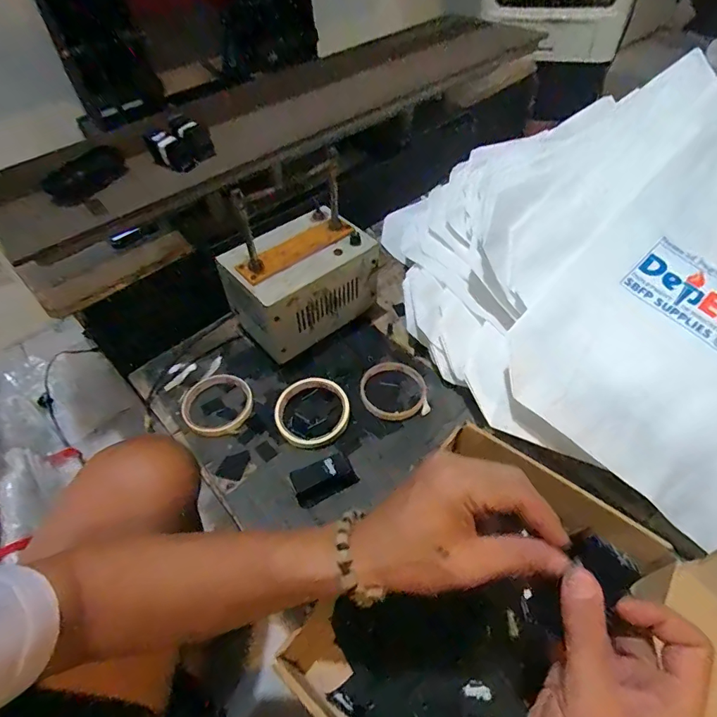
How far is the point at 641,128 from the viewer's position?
1.908 feet

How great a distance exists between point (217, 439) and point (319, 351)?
17.1cm

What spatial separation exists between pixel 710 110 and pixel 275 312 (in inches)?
23.51

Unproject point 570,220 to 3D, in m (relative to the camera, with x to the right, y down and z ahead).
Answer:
(0.252, -0.164, 0.522)

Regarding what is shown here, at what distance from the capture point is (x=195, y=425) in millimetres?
531

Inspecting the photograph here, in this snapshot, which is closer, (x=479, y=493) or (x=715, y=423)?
(x=479, y=493)

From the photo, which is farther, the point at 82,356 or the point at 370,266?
the point at 82,356

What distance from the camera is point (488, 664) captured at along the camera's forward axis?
1.187 ft

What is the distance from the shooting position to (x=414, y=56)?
91.5cm

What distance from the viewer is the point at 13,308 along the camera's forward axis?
113.1cm

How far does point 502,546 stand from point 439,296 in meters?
0.374

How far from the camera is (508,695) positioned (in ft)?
1.136

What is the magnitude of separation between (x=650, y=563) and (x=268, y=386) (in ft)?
1.421

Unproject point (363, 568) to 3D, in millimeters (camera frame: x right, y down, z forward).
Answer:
(3, 132, 276)

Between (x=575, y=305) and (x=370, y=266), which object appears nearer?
(x=575, y=305)

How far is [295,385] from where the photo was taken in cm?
55.1

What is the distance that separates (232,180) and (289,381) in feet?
0.959

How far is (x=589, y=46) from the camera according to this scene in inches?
50.06

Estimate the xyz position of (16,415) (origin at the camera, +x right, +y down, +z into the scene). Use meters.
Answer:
(-0.674, 0.112, 0.866)

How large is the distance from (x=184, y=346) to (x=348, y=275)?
0.823 ft

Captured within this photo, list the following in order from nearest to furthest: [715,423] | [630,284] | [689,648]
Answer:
[689,648] < [715,423] < [630,284]

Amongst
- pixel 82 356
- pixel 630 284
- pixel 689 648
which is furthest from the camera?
pixel 82 356

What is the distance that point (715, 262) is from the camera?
20.21 inches
